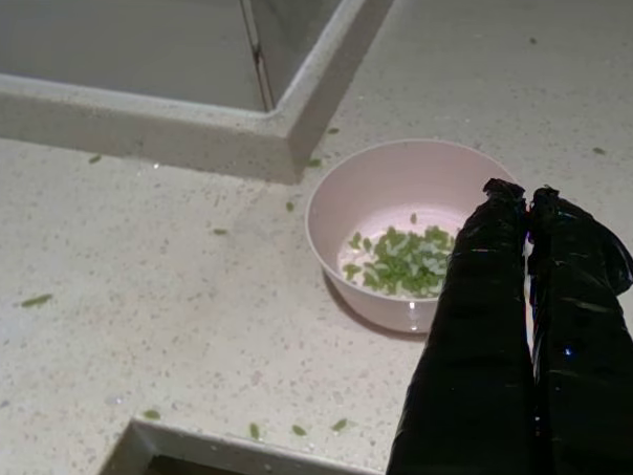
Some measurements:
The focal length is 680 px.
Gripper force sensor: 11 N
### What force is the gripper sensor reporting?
11 N

### Please estimate how far the bowl at (392, 197) lies from point (99, 87).
Roughly 19.6 centimetres.

### am i right that point (133, 112) is further from camera than point (202, 456)
Yes.

### Between point (202, 456) and point (299, 350), how far is it?
~7.1 centimetres

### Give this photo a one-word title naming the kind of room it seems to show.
Kitchen

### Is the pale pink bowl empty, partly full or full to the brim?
Partly full

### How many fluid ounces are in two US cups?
16 fluid ounces

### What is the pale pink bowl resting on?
The bowl is resting on a pale, speckled surface.

